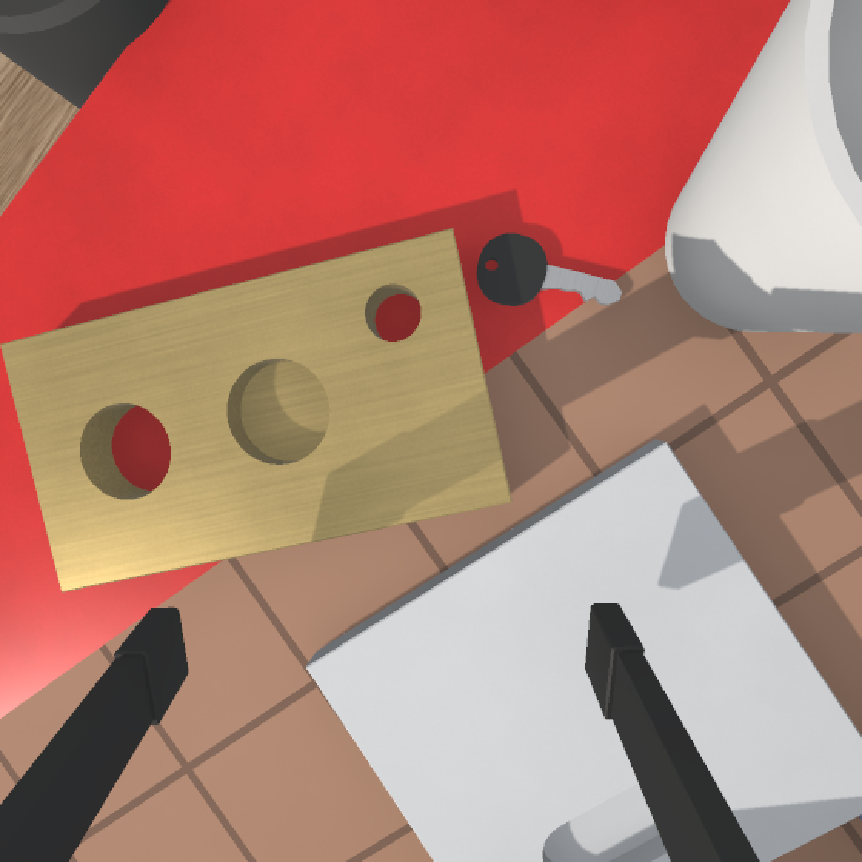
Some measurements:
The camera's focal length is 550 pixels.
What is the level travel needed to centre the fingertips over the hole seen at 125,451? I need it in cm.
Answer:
10 cm
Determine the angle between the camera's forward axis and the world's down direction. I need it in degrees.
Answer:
6°
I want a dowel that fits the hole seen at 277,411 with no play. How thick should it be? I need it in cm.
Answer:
3 cm
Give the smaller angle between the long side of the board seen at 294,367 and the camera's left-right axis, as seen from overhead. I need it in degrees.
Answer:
13°
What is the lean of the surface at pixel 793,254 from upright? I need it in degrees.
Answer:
7°
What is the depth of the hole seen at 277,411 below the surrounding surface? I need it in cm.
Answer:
1 cm
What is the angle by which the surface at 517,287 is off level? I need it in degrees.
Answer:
0°
